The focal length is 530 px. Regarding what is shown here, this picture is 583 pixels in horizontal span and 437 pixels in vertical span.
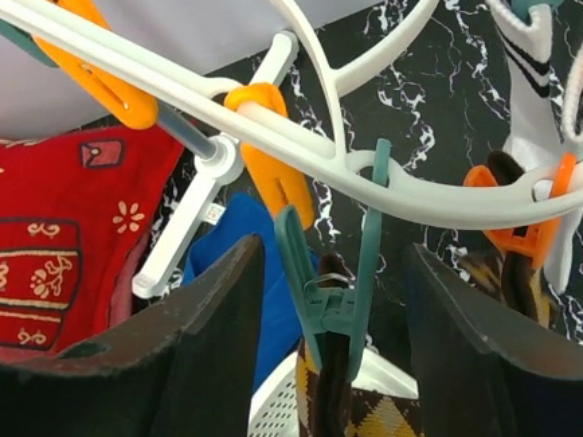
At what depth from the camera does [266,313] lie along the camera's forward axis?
0.59m

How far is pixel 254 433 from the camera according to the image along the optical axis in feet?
1.67

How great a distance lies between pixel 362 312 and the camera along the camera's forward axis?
15.7 cm

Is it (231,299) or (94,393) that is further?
(231,299)

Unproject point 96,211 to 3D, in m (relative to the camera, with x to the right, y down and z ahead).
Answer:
(-0.225, -0.009, 0.628)

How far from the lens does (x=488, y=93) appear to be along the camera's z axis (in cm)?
58.0

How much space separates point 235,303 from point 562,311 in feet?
1.57

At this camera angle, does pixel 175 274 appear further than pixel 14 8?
Yes

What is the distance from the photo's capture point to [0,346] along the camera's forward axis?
0.56 meters

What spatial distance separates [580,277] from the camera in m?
0.50

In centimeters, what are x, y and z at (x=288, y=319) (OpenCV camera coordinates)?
(-0.3, 10.8, 57.8)

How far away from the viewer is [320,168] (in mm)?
133

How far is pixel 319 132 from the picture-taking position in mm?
642

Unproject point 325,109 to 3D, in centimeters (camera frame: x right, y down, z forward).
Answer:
(4.3, -13.5, 64.6)

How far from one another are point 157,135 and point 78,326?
241 millimetres

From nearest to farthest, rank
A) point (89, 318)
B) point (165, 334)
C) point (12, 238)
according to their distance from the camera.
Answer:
1. point (165, 334)
2. point (12, 238)
3. point (89, 318)

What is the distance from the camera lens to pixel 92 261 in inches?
24.78

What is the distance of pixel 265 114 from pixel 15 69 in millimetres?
608

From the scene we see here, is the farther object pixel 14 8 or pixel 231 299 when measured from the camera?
pixel 14 8

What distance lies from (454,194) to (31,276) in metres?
0.55

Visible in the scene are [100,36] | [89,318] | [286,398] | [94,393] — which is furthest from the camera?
[89,318]

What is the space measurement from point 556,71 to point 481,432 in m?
0.59

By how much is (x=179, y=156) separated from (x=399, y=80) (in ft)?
0.95
